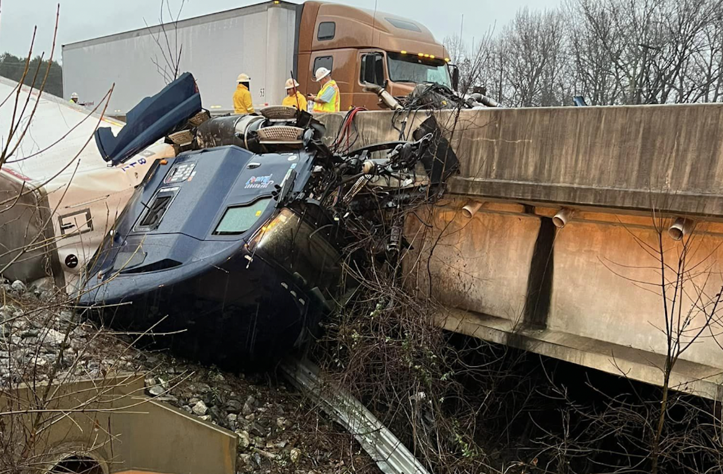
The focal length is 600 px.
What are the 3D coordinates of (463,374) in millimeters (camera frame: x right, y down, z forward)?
(1068, 1448, 6289)

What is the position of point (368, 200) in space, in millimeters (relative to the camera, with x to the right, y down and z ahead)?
(68, -356, 5832)

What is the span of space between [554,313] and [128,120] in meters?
4.98

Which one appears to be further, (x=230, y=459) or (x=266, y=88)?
(x=266, y=88)

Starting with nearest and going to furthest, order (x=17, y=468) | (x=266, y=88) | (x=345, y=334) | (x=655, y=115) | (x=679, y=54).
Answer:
1. (x=17, y=468)
2. (x=655, y=115)
3. (x=345, y=334)
4. (x=266, y=88)
5. (x=679, y=54)

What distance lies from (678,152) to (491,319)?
2.36 meters

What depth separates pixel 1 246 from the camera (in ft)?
22.0

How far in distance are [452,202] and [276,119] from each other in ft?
6.72

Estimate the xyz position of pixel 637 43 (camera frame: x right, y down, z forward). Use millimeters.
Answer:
(11948, -8352, 25859)

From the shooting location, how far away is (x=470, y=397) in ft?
20.1

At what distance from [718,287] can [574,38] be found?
96.8 feet

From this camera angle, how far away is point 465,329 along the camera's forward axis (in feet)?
19.9

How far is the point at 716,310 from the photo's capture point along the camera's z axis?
461cm

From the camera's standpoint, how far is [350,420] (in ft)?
17.6

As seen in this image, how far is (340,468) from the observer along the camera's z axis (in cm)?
503

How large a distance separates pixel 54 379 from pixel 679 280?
15.3 ft

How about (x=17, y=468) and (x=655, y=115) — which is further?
(x=655, y=115)

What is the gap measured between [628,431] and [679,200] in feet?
7.11

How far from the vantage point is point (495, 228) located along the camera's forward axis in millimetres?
5961

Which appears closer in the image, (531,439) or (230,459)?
(230,459)

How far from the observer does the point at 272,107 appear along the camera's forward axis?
616 cm

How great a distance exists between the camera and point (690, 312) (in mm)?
4488

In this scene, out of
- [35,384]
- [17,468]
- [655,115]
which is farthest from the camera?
[655,115]
